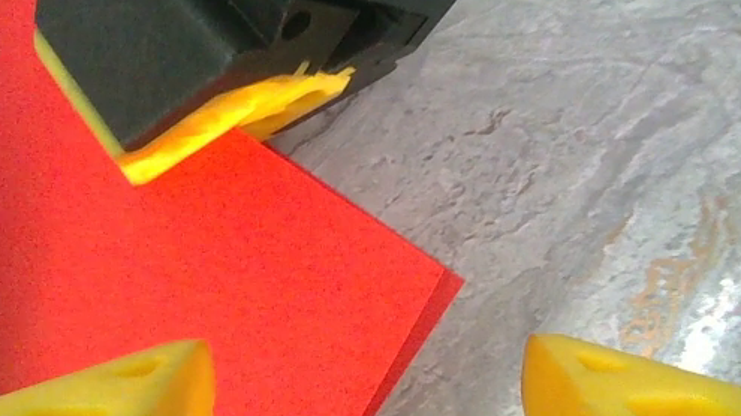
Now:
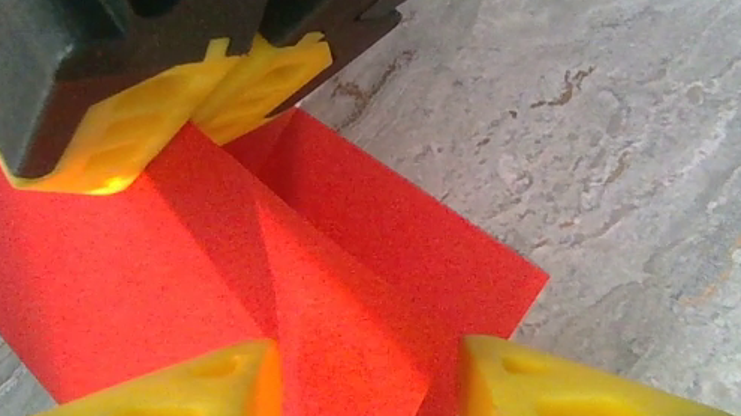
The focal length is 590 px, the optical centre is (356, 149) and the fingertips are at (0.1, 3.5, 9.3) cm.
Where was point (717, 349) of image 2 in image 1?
[594, 316]
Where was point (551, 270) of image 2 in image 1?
[477, 259]
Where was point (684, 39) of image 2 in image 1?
[573, 96]
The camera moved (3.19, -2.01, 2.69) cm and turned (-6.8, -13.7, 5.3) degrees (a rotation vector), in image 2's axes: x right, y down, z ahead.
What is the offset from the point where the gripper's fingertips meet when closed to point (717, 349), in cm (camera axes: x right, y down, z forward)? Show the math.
Same point in image 1: (594, 316)
Lens distortion: small
With the camera's turn undone = (594, 316) rotated by (6.8, 13.7, -5.3) degrees = (784, 228)
Shift in y = 228 − 349 = -121 px
Pixels from centre = 228 − 149 = 79 px
Depth = (focal length × move down − pixels from centre × move ahead) / shift = (590 × (-2.01) − 79 × 2.69) / (-121) = (-1185.9 − 212.51) / (-121) = -1398.41 / (-121) = 11.6 cm
Right of the camera = (x − centre x) × depth / focal length = (717 − 356) × 11.6 / 590 = 7.1 cm
Down from the camera = (y − centre y) × depth / focal length = (349 − 149) × 11.6 / 590 = 3.9 cm
From the fingertips = (right, down, depth) − fingertips = (7.1, 3.9, 11.6) − (0.1, 3.5, 9.3) = (7.0, 0.4, 2.3) cm
Would closing now pinch that exact spot? no
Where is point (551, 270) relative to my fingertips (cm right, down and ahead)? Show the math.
Same point in image 1: (477, 259)
Lens distortion: small
With the camera's turn undone = (477, 259) rotated by (6.8, 13.7, -5.3) degrees = (639, 175)
Shift in y = 175 − 270 = -95 px
Pixels from centre = 175 − 149 = 26 px
Depth = (focal length × move down − pixels from centre × move ahead) / shift = (590 × (-2.01) − 26 × 2.69) / (-95) = (-1185.9 − 69.94) / (-95) = -1255.84 / (-95) = 13.2 cm
Right of the camera = (x − centre x) × depth / focal length = (551 − 356) × 13.2 / 590 = 4.4 cm
Down from the camera = (y − centre y) × depth / focal length = (270 − 149) × 13.2 / 590 = 2.7 cm
From the fingertips = (right, down, depth) − fingertips = (4.4, 2.7, 13.2) − (0.1, 3.5, 9.3) = (4.3, -0.8, 3.9) cm
Would closing now pinch that exact spot? no
